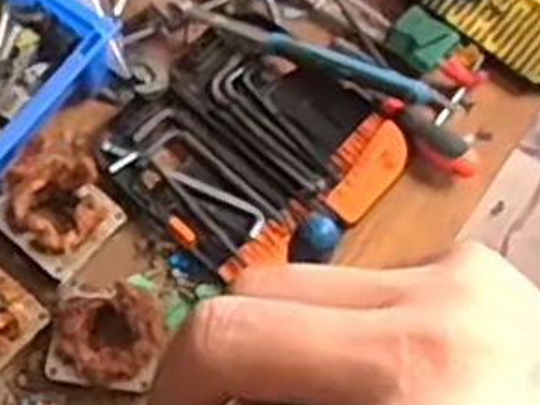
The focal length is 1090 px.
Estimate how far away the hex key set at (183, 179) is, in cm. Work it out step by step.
Edges: (130, 101), (275, 262)
Actual size ≈ 18.1 cm
Size in the image = √((275 − 130)² + (262 − 101)²) = 217 px
Depth = focal length × actual size / size in the image = 1090 × 18.1 / 217 = 90.9 cm
